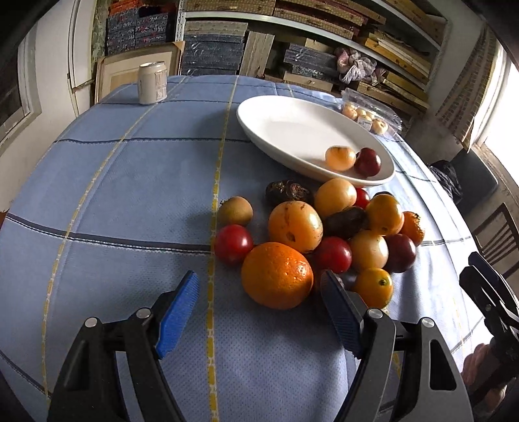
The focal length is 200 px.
Width-wise, the large orange comes in at 46 mm.
Comparing the pale orange fruit with the drink can, the object at greater depth is the drink can.
Between the dark red plum and the large orange, the one that comes first in depth is the large orange.
